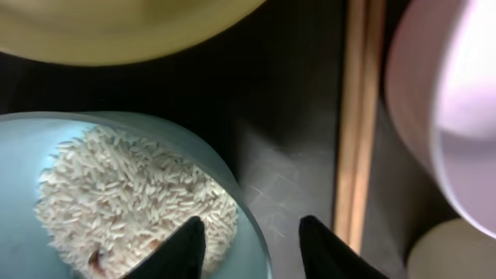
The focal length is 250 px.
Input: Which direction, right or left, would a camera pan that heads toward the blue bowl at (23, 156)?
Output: Left
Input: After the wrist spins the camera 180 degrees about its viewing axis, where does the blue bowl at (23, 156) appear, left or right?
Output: Right
